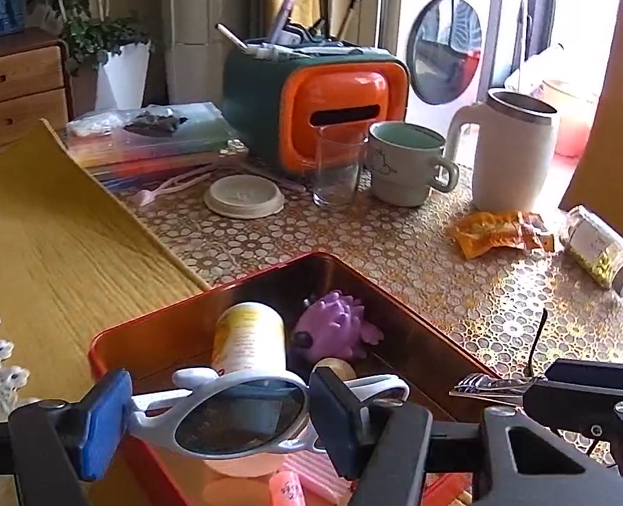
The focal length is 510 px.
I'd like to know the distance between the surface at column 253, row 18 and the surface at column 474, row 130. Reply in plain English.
Straight-line distance, the surface at column 253, row 18 to the surface at column 474, row 130: 123.0 centimetres.
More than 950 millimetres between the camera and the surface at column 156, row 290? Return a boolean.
False
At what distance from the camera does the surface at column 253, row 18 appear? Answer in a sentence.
From where the picture was taken, the surface at column 253, row 18 is about 157.9 centimetres away.
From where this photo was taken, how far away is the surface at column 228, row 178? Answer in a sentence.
The depth of the surface at column 228, row 178 is 56.9 centimetres.
